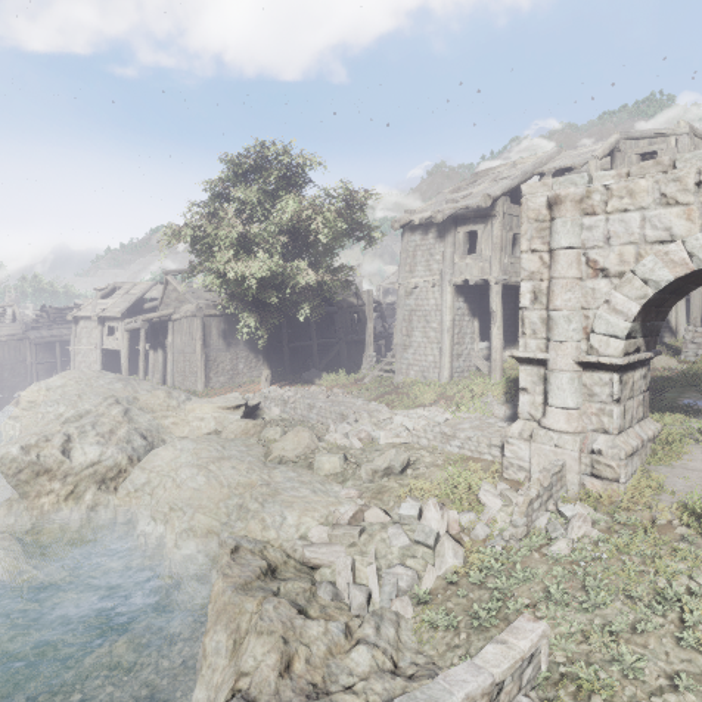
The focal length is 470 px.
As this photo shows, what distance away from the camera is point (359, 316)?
127ft

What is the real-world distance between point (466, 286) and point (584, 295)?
1100 cm

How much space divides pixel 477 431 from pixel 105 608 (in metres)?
10.2

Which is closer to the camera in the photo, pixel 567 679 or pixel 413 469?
pixel 567 679

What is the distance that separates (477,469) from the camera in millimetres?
11399

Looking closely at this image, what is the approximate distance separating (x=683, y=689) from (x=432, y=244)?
1750 cm

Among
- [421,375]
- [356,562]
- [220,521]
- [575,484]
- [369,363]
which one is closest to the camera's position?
[356,562]

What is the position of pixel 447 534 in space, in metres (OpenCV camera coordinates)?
(1.79, 3.42, 9.25)

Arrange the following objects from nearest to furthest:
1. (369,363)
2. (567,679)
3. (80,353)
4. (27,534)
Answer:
(567,679), (27,534), (369,363), (80,353)

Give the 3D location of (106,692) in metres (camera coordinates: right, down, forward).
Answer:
(-4.03, 5.57, 7.89)

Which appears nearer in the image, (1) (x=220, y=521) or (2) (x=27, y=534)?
(1) (x=220, y=521)

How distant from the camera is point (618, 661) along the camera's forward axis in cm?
631

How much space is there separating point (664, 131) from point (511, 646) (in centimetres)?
1963

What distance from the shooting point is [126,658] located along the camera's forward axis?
28.7 ft

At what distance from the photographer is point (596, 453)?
9.66 m

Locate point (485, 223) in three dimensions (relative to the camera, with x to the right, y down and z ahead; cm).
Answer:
(539, -519, 1908)

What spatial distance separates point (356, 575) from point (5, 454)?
427 inches

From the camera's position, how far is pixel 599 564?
778 centimetres

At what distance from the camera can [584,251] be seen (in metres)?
9.77

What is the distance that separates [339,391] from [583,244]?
13.6 m

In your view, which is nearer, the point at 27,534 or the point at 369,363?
the point at 27,534

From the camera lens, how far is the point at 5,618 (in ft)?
36.7

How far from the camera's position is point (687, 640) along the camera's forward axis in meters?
6.44
